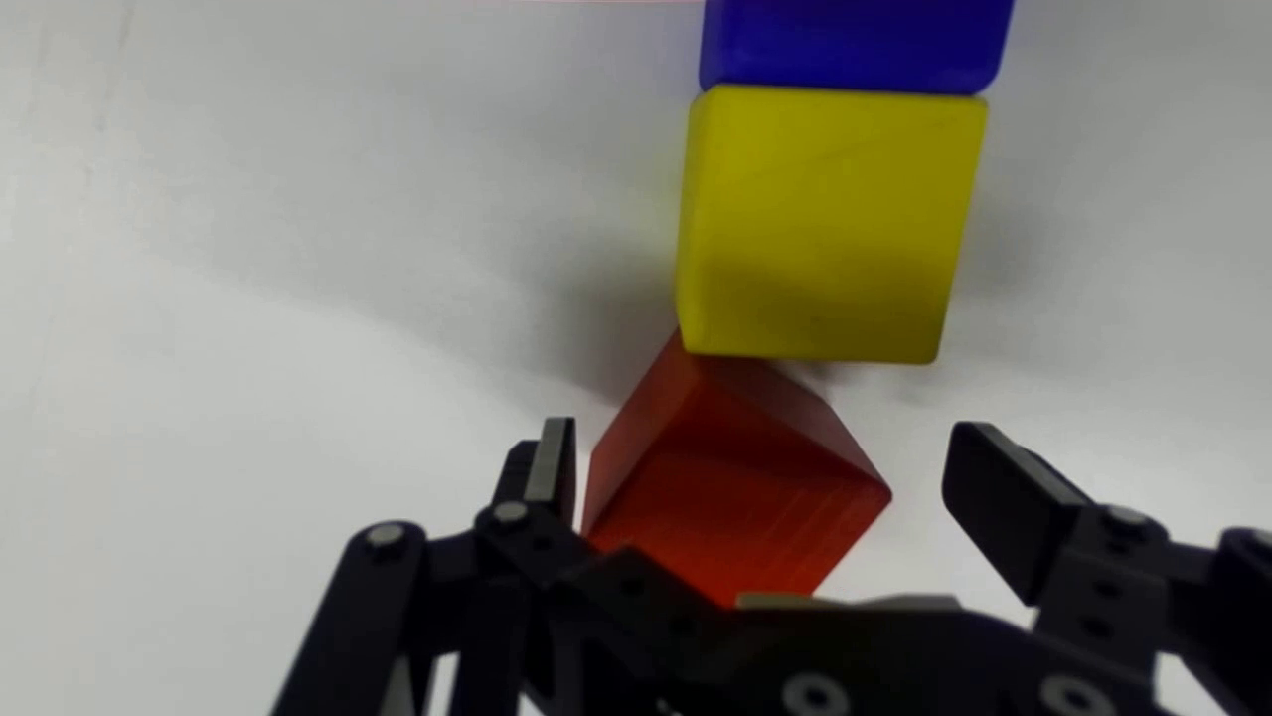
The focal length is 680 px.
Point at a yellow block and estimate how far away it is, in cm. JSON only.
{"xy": [828, 172], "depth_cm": 12.2}
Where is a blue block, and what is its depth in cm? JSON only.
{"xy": [889, 46], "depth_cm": 11.7}
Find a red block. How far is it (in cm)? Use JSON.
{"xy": [735, 485], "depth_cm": 14.2}
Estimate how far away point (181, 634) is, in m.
0.216
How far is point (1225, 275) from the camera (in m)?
0.176
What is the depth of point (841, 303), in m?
0.130
